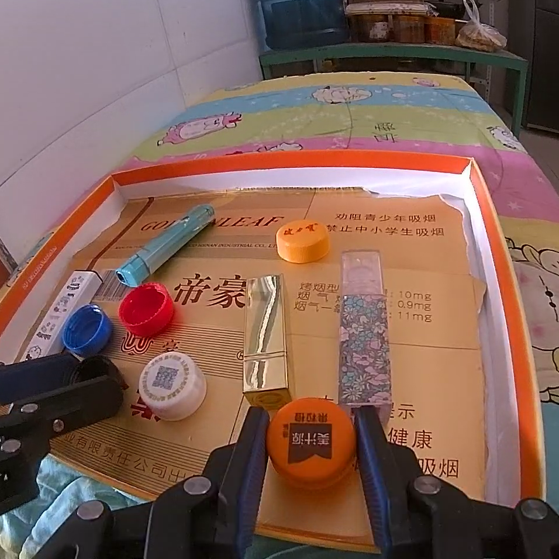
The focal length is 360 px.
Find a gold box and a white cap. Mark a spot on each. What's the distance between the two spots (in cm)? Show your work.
Gold box: at (266, 362), depth ~ 13.7 cm
White cap: at (172, 386), depth ~ 14.1 cm
Offset across the image ~ 4.3 cm
Depth offset = 14.1 - 13.7 = 0.4 cm
Distance = sqrt(offset across the image**2 + depth offset**2) = sqrt(4.3**2 + 0.4**2) = 4.3 cm
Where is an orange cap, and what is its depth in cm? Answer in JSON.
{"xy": [312, 436], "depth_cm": 10.9}
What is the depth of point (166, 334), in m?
0.174
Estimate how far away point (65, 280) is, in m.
0.215
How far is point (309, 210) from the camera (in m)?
0.231
